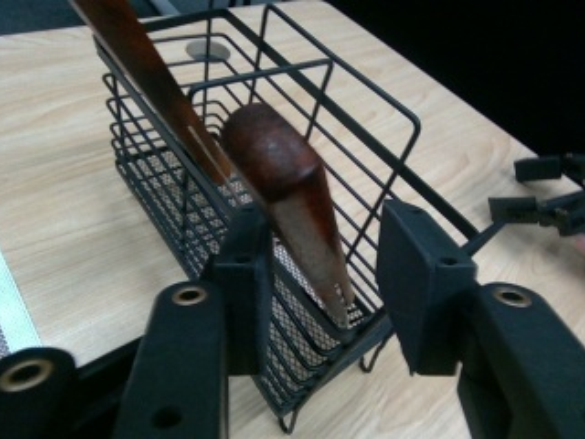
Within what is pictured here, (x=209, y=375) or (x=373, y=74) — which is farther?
(x=373, y=74)

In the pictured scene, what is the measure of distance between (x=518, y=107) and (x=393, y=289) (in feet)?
3.082

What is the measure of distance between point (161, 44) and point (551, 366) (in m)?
0.466

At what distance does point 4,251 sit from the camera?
0.815 feet

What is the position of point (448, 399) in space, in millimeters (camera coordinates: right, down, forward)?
(99, 114, 249)

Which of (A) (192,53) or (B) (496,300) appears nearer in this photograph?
(B) (496,300)

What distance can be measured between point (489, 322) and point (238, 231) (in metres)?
0.053

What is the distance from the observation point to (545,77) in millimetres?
803

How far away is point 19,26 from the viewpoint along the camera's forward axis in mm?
1367

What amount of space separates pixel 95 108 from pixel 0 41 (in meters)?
0.134

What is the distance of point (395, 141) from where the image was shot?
0.410m

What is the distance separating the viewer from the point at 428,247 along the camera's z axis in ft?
0.274

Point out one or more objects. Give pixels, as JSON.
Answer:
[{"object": "black wire basket", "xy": [178, 192]}]

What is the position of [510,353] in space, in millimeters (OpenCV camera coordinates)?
(33, 21, 60)

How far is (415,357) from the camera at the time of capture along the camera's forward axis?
3.34 inches

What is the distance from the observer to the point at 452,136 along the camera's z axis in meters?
0.448

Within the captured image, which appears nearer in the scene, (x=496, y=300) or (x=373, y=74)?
(x=496, y=300)

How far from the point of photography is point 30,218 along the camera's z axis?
0.266 m
